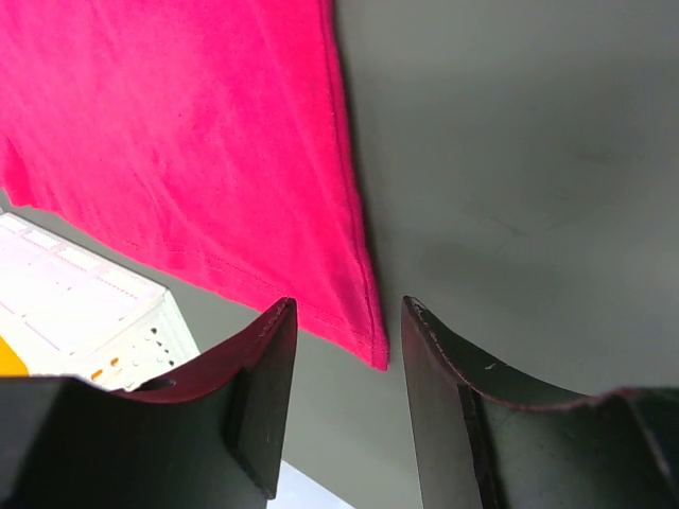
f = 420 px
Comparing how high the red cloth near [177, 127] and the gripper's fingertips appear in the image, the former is higher.
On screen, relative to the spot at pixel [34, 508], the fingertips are higher.
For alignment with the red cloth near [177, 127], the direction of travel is left.
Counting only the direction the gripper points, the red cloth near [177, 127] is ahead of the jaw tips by 0.085 meters.
